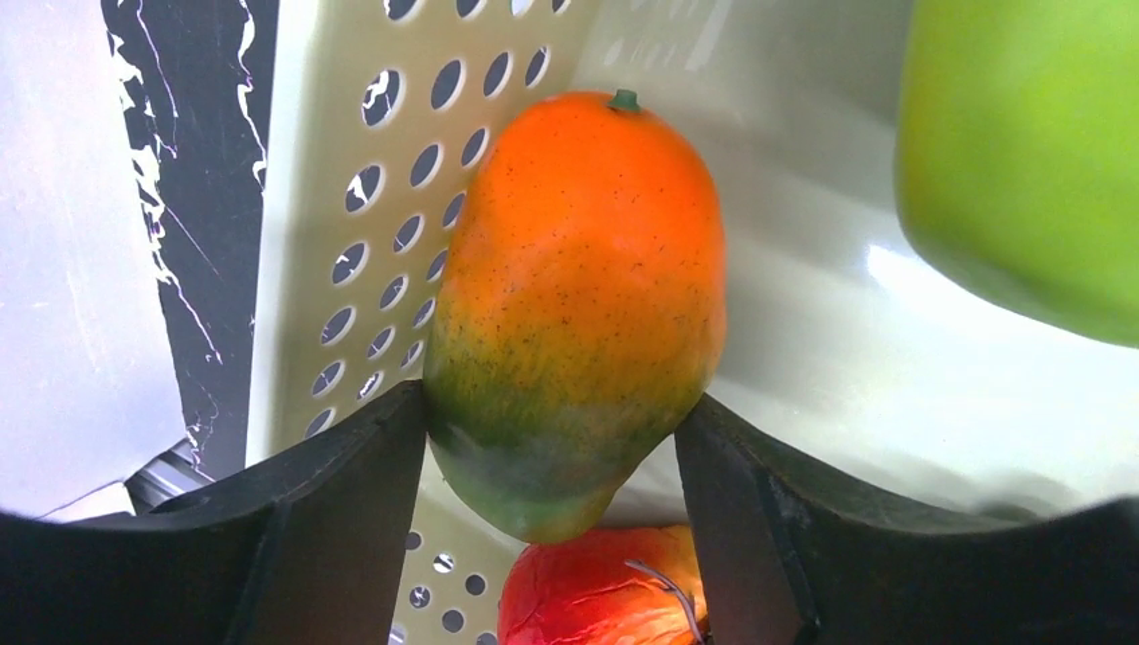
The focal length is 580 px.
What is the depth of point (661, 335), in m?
0.109
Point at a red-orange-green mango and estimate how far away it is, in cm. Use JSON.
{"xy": [579, 294], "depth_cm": 10.6}
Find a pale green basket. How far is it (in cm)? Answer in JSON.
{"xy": [349, 203], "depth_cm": 8.7}
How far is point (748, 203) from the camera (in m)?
0.132
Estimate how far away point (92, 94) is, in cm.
22.9
